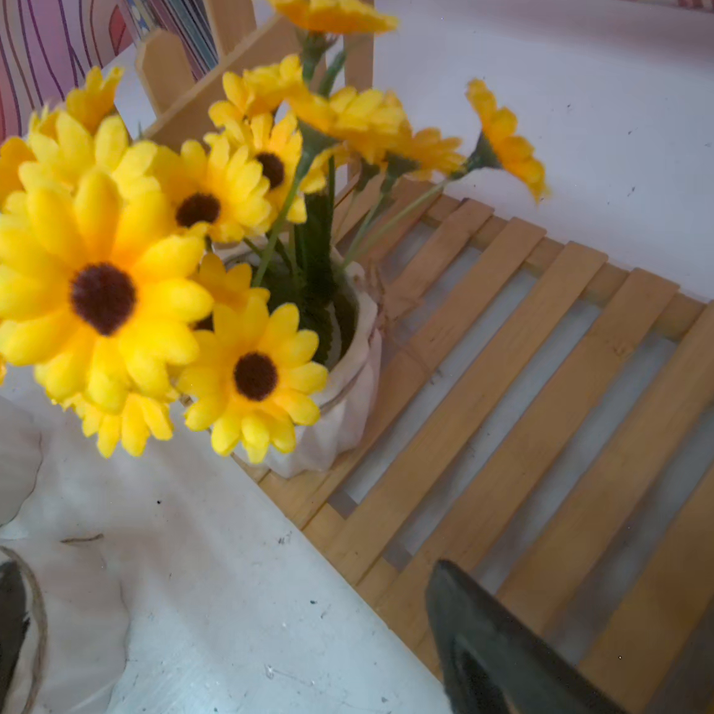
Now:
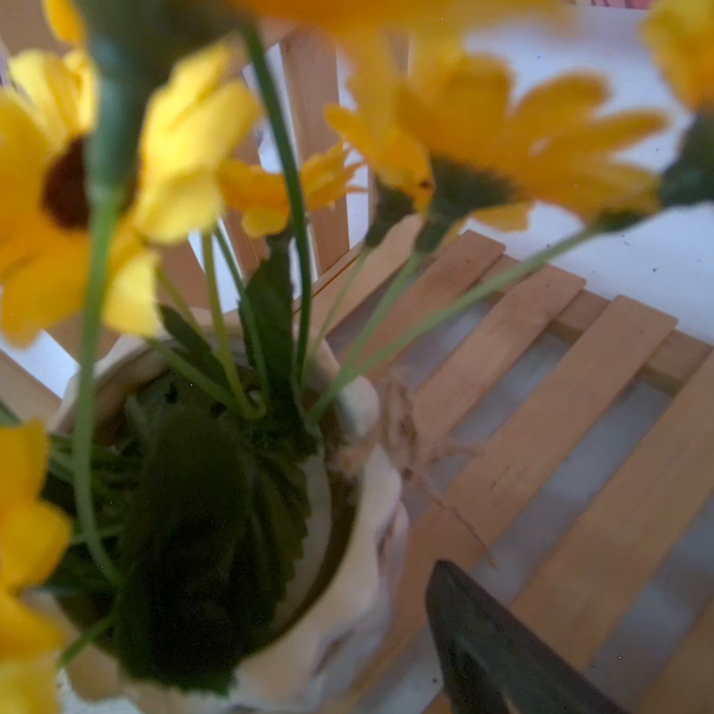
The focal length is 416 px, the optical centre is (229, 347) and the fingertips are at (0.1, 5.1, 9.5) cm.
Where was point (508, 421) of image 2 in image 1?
[442, 302]
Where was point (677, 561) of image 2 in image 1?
[529, 369]
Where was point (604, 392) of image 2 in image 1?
[501, 278]
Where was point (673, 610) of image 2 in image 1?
[525, 394]
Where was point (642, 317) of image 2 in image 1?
[526, 230]
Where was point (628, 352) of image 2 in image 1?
[516, 252]
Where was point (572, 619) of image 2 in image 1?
[472, 406]
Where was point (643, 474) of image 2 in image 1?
[517, 325]
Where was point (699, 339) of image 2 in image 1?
[557, 241]
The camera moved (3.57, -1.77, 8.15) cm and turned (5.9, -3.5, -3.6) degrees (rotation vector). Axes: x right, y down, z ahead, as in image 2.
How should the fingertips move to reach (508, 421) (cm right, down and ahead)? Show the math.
Same point in image 1: (442, 302)
Lens distortion: small, but non-square pixels can throw off triangulation
Depth: about 16.1 cm
Right of the camera: about 10.9 cm
Down from the camera: about 2.7 cm
Offset = (right, down, depth) - fingertips = (10.9, 2.7, 16.1) - (0.1, 5.1, 9.5) = (10.8, -2.4, 6.6) cm
Between the fingers? no
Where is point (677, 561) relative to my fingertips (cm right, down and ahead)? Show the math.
Same point in image 1: (529, 369)
Lens distortion: small, but non-square pixels can throw off triangulation
Depth: about 12.6 cm
Right of the camera: about 13.6 cm
Down from the camera: about 6.1 cm
Offset = (right, down, depth) - fingertips = (13.6, 6.1, 12.6) - (0.1, 5.1, 9.5) = (13.5, 1.0, 3.1) cm
Between the fingers? no
